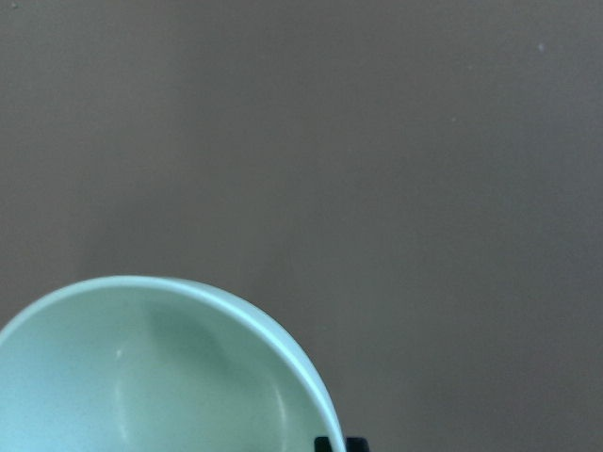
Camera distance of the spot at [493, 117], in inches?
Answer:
7.3
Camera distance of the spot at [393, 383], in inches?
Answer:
7.9
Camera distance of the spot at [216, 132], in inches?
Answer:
8.9
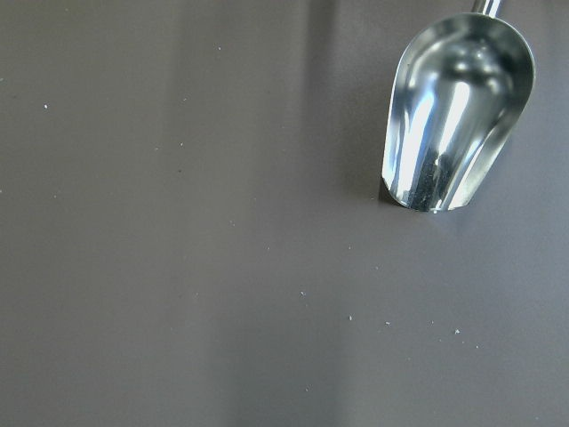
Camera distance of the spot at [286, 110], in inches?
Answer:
14.1
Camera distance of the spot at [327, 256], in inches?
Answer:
13.2
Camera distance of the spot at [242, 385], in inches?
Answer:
13.0
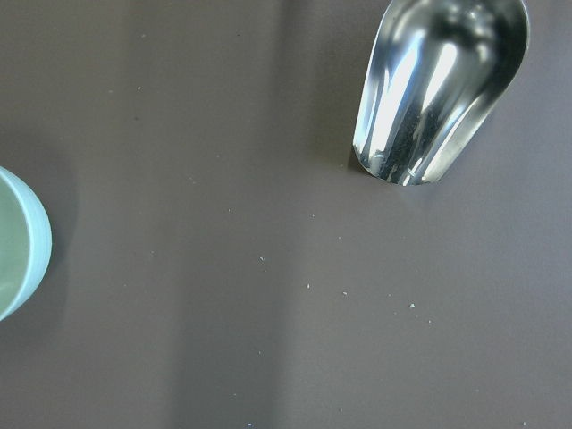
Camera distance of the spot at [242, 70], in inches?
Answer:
12.8
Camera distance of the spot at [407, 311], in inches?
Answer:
12.5
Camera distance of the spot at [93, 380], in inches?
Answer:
13.4
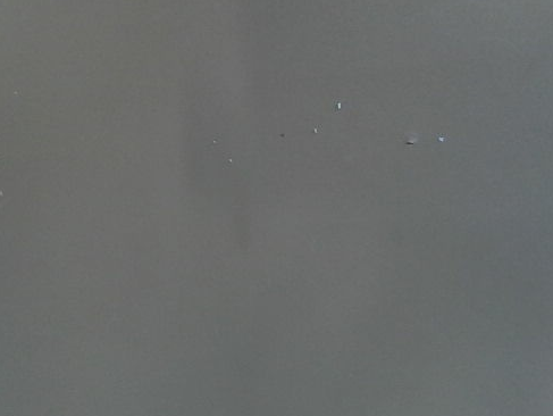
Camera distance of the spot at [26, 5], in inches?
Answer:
13.6
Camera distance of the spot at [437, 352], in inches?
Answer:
10.8
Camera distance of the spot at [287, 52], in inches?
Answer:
11.6
